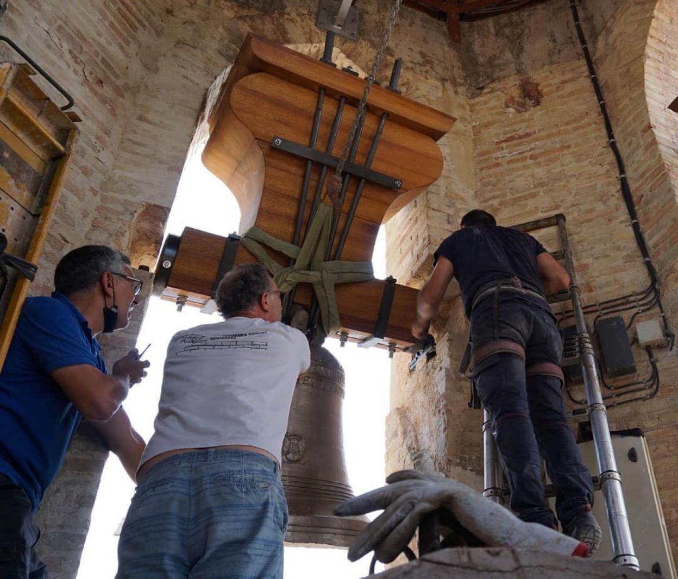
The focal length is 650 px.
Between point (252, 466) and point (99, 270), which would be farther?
point (99, 270)

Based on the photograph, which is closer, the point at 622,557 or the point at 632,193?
the point at 622,557

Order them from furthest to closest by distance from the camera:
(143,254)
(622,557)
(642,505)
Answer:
(143,254) > (642,505) > (622,557)

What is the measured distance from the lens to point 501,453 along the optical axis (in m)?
2.48

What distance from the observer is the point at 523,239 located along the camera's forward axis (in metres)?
3.30

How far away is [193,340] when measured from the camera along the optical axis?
6.84 ft

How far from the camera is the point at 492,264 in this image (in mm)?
3021

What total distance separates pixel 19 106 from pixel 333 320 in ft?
5.57

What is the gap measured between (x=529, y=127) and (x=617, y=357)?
7.04ft

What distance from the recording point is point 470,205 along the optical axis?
183 inches

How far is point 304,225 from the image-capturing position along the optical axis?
349 cm

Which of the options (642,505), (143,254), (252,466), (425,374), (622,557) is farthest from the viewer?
(425,374)

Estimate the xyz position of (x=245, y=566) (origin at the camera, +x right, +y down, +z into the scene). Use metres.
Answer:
(-0.22, 0.66, 1.56)

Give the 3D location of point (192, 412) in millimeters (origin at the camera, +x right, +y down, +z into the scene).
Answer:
(-416, 350, 1856)

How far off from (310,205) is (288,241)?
26cm

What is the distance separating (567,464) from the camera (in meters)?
2.57

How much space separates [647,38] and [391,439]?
337 cm

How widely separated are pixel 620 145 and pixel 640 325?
150 centimetres

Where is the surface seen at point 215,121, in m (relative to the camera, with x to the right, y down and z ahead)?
(-0.70, -0.95, 3.69)

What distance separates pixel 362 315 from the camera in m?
3.46

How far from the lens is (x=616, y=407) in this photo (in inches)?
137

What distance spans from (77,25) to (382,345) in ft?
8.29

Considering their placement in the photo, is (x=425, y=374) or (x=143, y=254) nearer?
(x=143, y=254)
